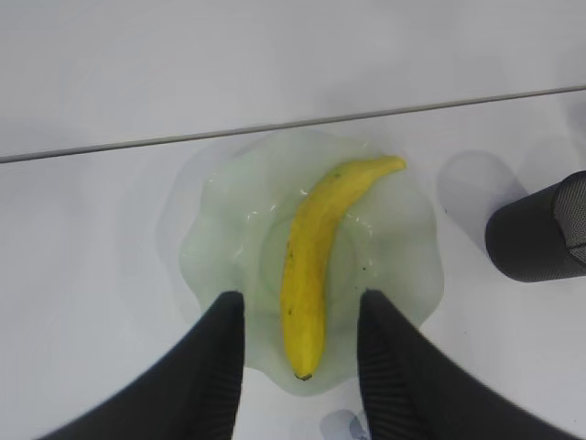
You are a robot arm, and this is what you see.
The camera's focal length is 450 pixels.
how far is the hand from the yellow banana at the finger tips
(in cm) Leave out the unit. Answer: 26.6
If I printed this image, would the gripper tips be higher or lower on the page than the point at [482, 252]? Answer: lower
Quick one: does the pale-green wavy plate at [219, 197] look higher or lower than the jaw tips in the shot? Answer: higher
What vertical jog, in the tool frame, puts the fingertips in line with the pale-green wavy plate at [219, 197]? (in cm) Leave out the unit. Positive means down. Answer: 6.0
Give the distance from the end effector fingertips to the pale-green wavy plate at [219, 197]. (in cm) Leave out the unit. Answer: 28.0
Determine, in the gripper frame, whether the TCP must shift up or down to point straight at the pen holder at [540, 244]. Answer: down
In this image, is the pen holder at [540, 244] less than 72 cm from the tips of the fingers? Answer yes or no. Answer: yes
